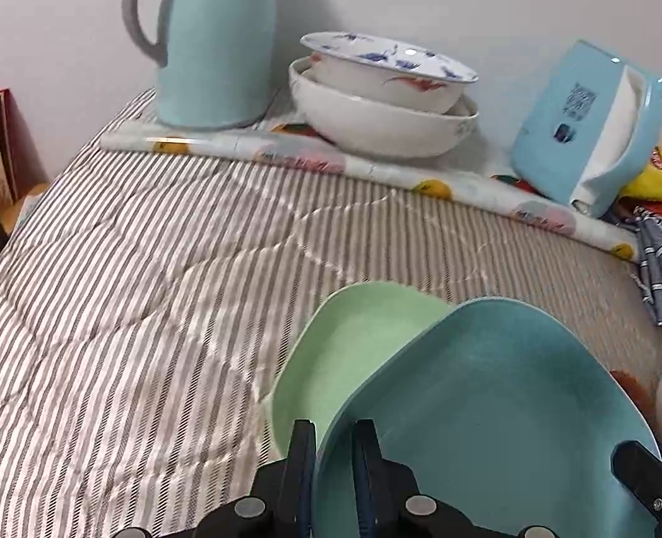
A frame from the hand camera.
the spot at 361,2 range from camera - 15.4 in
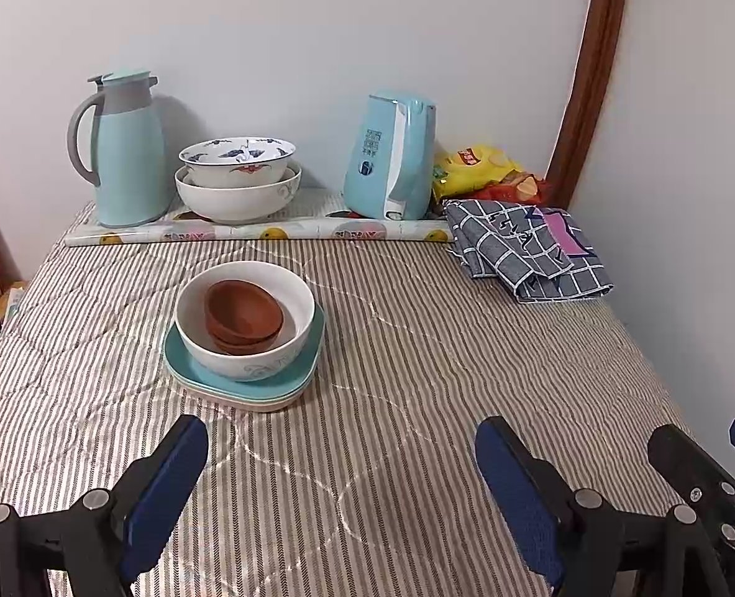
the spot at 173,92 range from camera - 20.5 in
